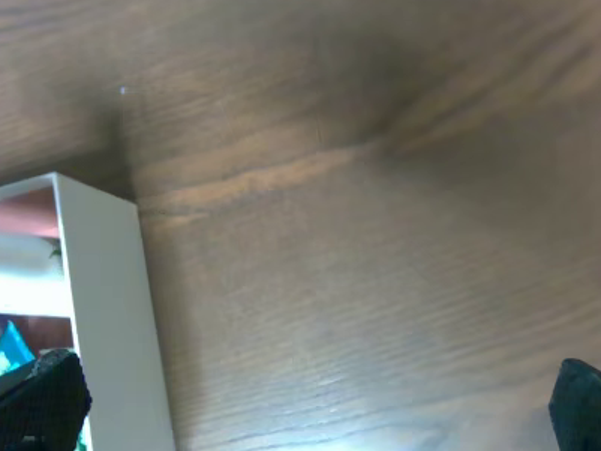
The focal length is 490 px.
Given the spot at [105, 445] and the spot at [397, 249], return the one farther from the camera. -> spot at [397, 249]
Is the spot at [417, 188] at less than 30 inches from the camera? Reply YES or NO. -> YES
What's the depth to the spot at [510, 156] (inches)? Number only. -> 12.6
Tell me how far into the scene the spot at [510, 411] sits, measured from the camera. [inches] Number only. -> 11.6
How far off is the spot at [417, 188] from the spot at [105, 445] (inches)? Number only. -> 9.4
